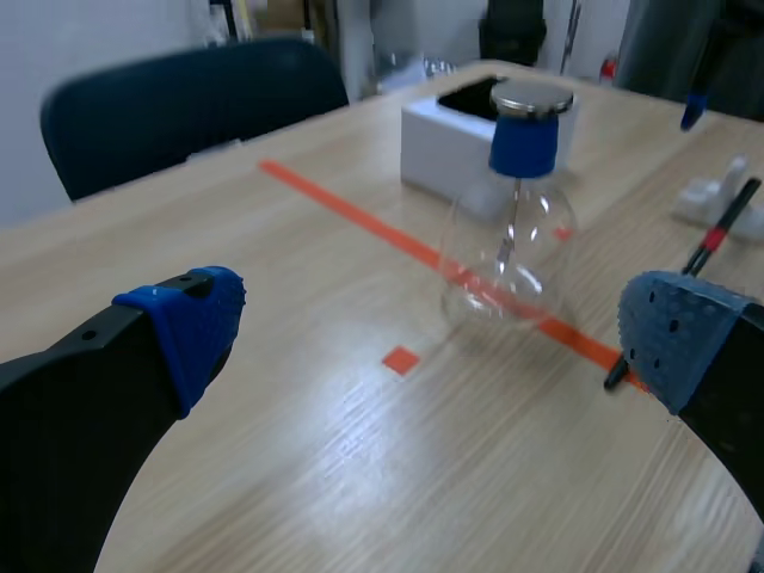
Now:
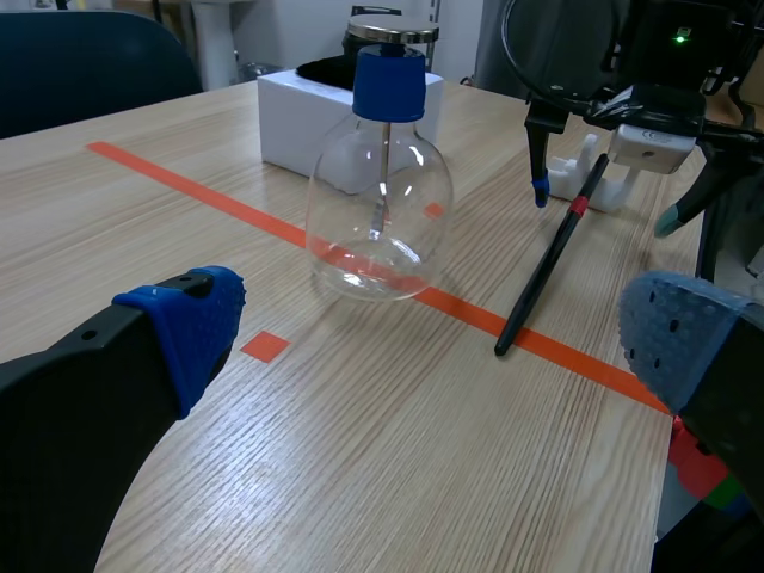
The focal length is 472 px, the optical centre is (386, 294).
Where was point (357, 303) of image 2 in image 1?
[480, 327]
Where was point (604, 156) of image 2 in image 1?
[753, 183]
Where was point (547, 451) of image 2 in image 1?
[644, 486]
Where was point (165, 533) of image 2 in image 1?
[326, 502]
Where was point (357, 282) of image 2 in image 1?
[481, 307]
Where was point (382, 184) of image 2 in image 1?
[510, 227]
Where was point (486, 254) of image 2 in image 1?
[607, 284]
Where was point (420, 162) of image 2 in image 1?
[546, 209]
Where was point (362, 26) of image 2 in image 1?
[501, 102]
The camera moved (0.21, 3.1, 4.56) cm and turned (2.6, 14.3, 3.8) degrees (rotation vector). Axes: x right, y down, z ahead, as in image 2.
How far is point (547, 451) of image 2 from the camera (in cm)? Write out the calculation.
Same point in image 1: (644, 486)
Lens distortion: small
Corrected for the turn = (644, 486) rotated by (-2.6, -14.3, -3.8) degrees = (521, 479)
Parallax in y = 479 - 451 = 28 px
Pixels from centre = 479 - 294 = 185 px
Depth = (focal length * move down - pixels from centre * move ahead) / parallax = (472 * 3.1 - 185 * 4.56) / 28 = (1463.2 - 843.6) / 28 = 619.6 / 28 = 22.1 cm
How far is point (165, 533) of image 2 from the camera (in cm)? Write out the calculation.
Same point in image 1: (326, 502)
Lens distortion: small
Corrected for the turn = (326, 502) rotated by (-2.6, -14.3, -3.8) degrees = (213, 550)
Parallax in x = 213 - 165 = 48 px
Pixels from centre = 213 - 386 = -173 px
Depth = (focal length * move right - pixels from centre * move ahead) / parallax = (472 * 0.21 - (-173) * 4.56) / 48 = (99.12 - (-788.88)) / 48 = 888 / 48 = 18.5 cm
